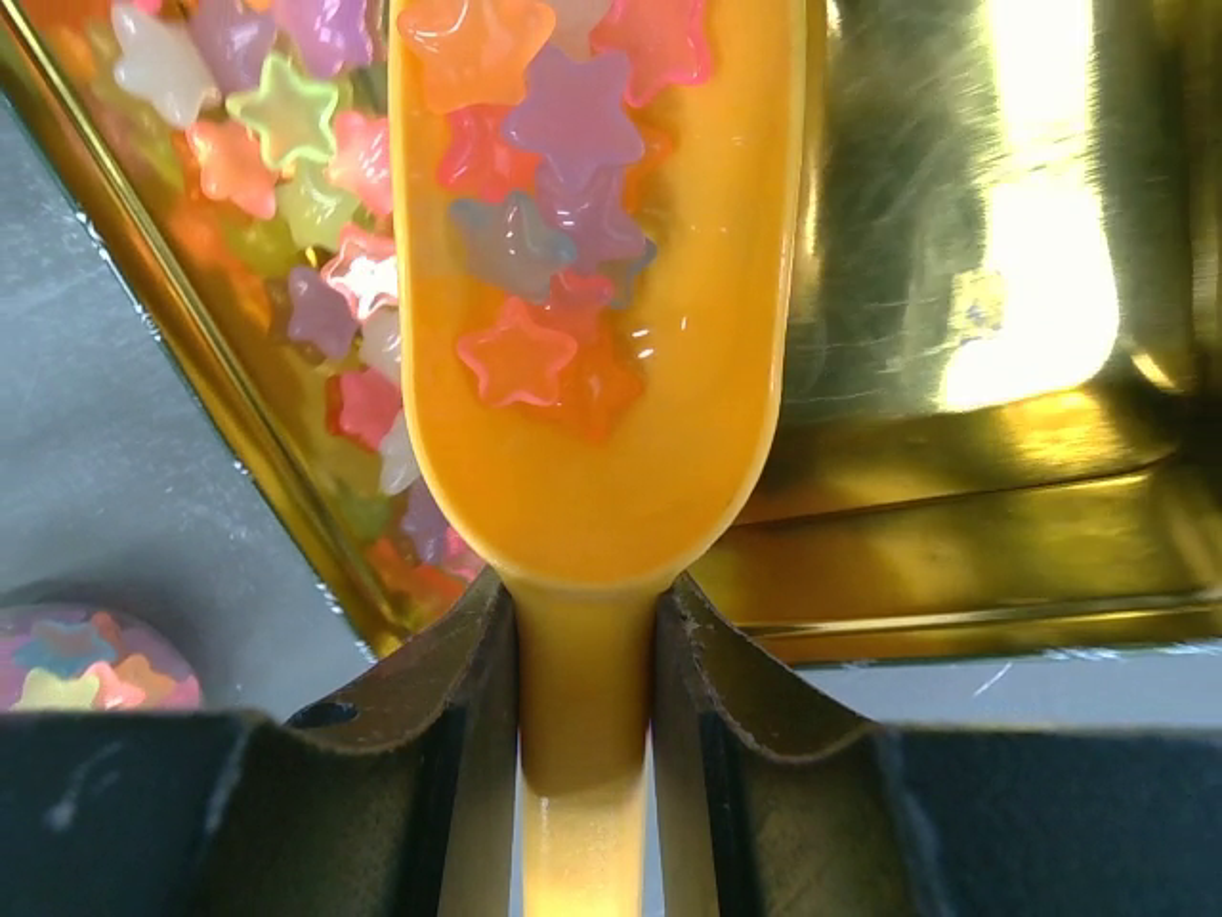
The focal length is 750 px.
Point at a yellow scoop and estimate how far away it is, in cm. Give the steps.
Location: (587, 526)
Endpoints: (419, 458), (762, 458)
Apparent size = 762 - 419 = 343 px
Real size ≈ 5.1 cm
Distance = focal length · real size / apparent size = 750 · 5.1 / 343 = 11.2 cm
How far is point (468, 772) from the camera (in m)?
0.074
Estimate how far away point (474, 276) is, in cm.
10.7
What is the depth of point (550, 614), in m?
0.109
